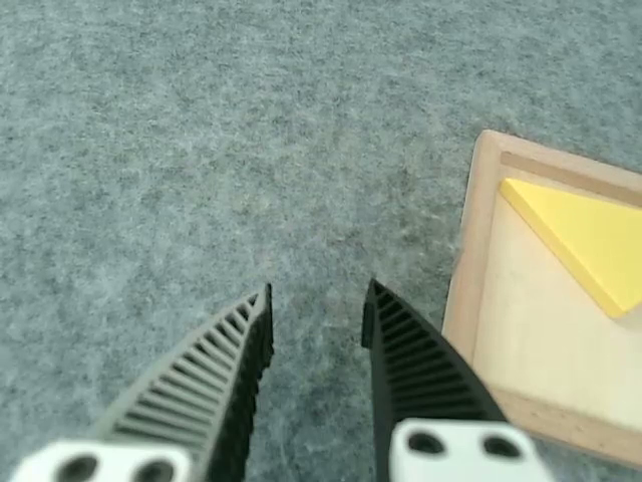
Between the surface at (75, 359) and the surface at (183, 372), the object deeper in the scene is the surface at (75, 359).
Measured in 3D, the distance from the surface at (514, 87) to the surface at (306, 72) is 4.1 inches.
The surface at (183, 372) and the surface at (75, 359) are 3.0 inches apart.
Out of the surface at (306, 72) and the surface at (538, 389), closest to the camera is the surface at (538, 389).
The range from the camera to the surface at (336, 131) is 8.1 inches.
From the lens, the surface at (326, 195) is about 7.5 inches away.
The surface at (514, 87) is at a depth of 9.1 inches.
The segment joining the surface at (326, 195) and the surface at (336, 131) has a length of 1.4 inches.
